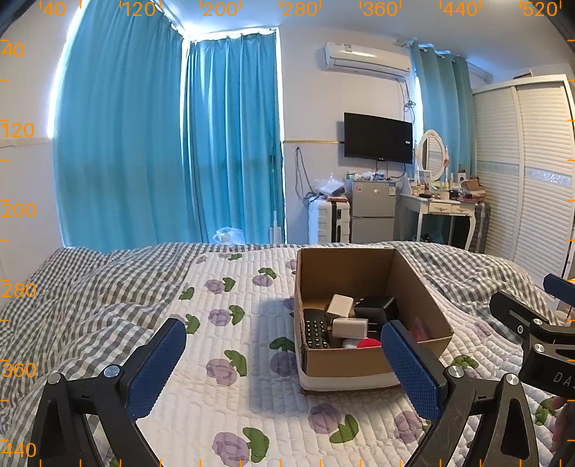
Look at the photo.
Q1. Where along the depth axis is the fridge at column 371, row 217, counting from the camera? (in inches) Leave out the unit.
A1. 74.8

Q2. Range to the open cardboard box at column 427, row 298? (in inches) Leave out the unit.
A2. 11.2

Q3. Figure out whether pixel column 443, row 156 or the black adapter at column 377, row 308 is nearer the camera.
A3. black adapter at column 377, row 308

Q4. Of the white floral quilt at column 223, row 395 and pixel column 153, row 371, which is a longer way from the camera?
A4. white floral quilt at column 223, row 395

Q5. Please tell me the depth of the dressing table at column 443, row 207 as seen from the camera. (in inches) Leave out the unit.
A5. 70.5

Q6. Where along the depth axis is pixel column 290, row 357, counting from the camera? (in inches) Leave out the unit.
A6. 12.7

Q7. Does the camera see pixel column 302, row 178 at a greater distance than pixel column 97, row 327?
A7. yes

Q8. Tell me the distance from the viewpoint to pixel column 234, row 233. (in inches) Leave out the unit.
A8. 82.4

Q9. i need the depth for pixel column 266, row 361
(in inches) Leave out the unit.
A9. 12.2

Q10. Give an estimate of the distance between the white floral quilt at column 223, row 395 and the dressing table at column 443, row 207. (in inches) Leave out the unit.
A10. 86.0

